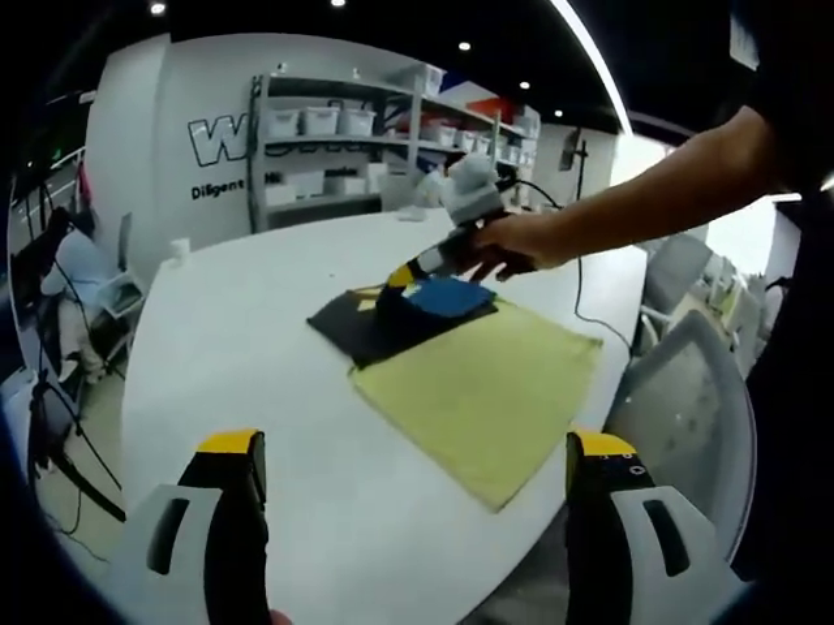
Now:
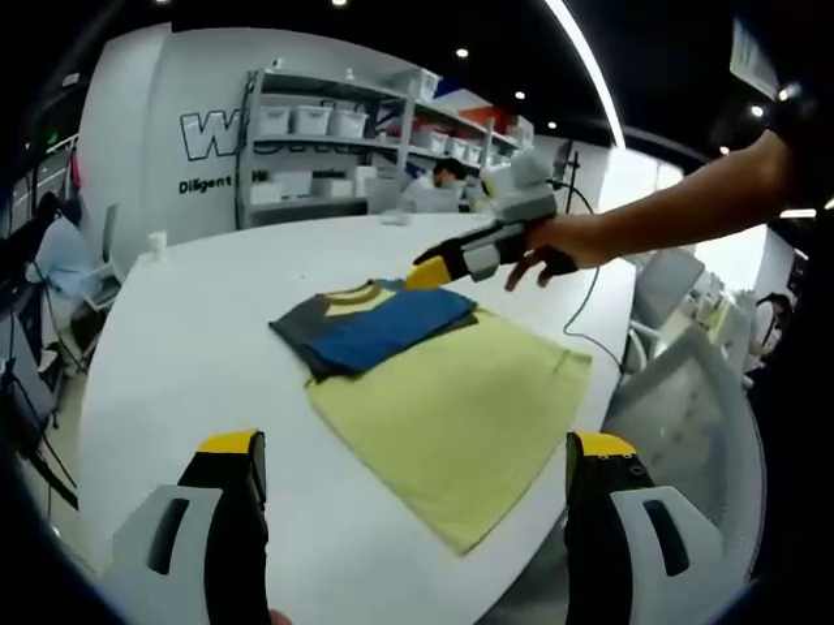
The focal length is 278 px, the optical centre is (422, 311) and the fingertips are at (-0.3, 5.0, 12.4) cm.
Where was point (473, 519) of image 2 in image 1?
[504, 479]
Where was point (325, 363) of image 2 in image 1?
[364, 353]
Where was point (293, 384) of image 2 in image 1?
[336, 374]
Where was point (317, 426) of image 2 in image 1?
[362, 410]
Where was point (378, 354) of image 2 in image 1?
[411, 343]
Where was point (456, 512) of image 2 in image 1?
[489, 475]
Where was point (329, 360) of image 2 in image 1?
[366, 350]
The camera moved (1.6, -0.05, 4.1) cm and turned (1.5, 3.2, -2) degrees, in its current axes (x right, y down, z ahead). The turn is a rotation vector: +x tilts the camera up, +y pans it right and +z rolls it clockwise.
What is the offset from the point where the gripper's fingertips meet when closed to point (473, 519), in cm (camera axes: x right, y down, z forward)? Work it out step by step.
In image 1: (504, 479)
Lens distortion: too large to triangulate
Estimated depth ≈ 18.0 cm
Right of the camera ≈ 4.2 cm
Down from the camera ≈ 17.2 cm
From the fingertips = (right, down, depth) − fingertips = (4.2, 17.2, 18.0) − (-0.3, 5.0, 12.4) = (4.5, 12.2, 5.6) cm
Between the fingers? no
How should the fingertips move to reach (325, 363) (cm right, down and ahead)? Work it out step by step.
In image 1: (364, 353)
Lens distortion: too large to triangulate
Estimated depth ≈ 31.4 cm
Right of the camera ≈ -11.6 cm
Down from the camera ≈ 6.3 cm
From the fingertips = (right, down, depth) − fingertips = (-11.6, 6.3, 31.4) − (-0.3, 5.0, 12.4) = (-11.3, 1.3, 19.0) cm
Between the fingers? no
